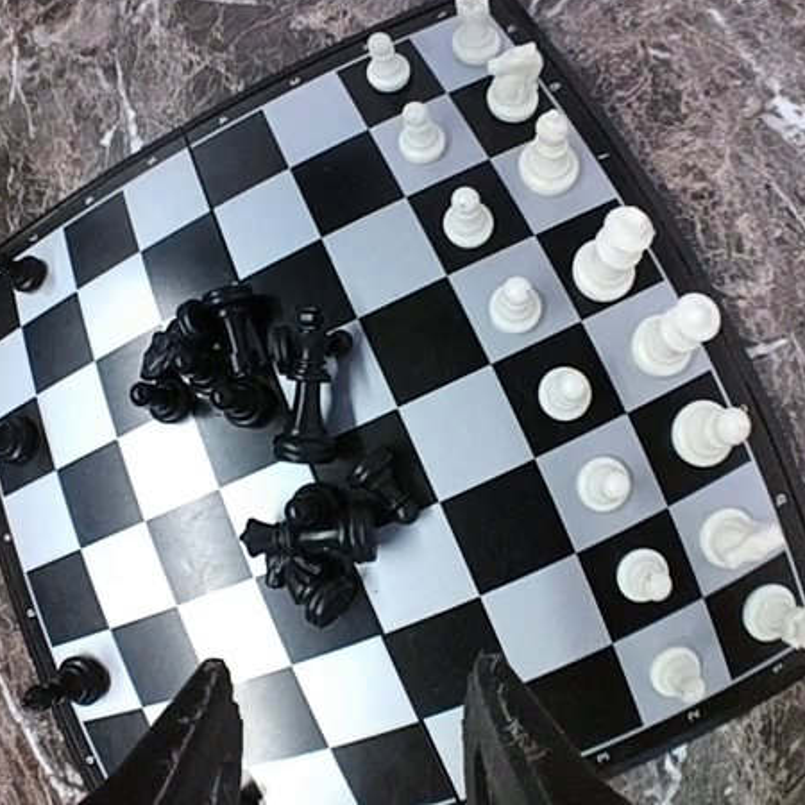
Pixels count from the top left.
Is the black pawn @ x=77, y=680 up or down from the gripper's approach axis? down
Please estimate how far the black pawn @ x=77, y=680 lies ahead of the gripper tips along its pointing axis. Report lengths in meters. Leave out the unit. 0.06
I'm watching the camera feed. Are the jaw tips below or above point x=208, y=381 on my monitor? below
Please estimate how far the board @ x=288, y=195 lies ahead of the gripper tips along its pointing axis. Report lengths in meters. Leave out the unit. 0.15
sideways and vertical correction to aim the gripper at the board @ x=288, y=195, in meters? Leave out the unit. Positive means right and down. -0.02, -0.05
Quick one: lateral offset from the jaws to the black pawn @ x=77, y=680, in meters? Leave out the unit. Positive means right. -0.10
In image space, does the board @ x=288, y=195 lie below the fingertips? no
